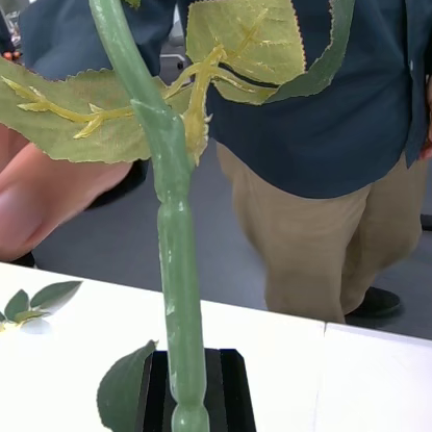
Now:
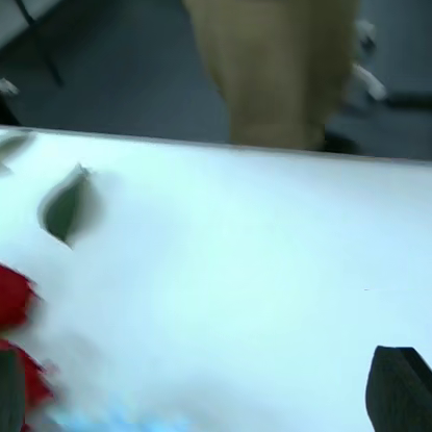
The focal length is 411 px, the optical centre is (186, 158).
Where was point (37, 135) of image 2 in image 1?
[82, 284]
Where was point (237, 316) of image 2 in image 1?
out of view
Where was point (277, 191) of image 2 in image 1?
[388, 387]
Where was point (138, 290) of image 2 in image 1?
out of view
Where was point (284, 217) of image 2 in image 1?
[407, 429]
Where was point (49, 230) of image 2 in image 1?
[109, 424]
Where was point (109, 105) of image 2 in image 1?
[123, 214]
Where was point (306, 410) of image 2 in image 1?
out of view
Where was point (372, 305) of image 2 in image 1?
out of view
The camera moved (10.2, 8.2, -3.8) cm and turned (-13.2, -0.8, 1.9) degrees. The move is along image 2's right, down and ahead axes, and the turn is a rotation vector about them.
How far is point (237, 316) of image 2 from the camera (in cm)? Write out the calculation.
Match in image 1: out of view, so can't triangulate
Estimated depth ≈ 37.1 cm
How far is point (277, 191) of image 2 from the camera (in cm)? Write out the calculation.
Match in image 1: (388, 387)
Lens distortion: small
Without the rotation = (388, 387) rotated by (13.2, 0.8, -1.9) degrees = (382, 270)
Disparity in x = 382 − 277 = 105 px
Pixels from centre = 382 − 186 = 196 px
Depth = (focal length × move right − pixels from centre × move ahead) / disparity = (411 × 10.2 − 196 × (-3.8)) / 105 = (4192.2 − (-744.8)) / 105 = 4937 / 105 = 47.0 cm
